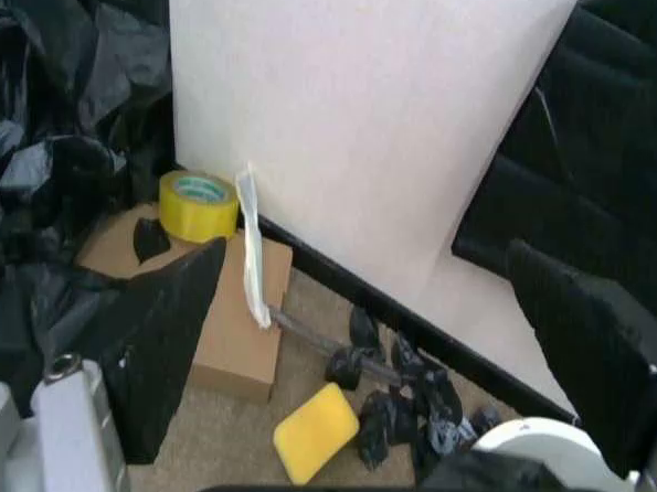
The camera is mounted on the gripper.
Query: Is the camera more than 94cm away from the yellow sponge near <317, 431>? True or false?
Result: false
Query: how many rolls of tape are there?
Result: there's just one roll of tape.
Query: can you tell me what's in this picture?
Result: it's a gripper's view of a corner with a roll of yellow tape on a cardboard box, a yellow sponge on the floor, crumpled black plastic around, and part of a round white object at the bottom right.
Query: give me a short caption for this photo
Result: a robot gripper over a cardboard box, tape and a sponge beside a white panel.
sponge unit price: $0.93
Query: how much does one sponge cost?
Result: $0.93
